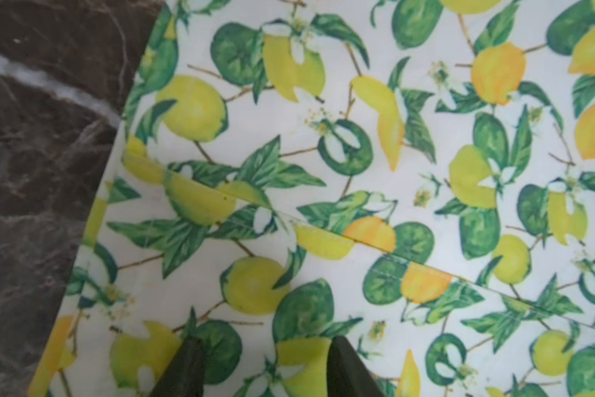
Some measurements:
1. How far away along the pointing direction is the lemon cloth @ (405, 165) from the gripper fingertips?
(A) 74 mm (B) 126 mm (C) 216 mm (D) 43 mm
D
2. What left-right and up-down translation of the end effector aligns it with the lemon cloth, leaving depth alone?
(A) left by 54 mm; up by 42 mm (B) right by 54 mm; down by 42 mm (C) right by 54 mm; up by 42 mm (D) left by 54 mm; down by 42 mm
C
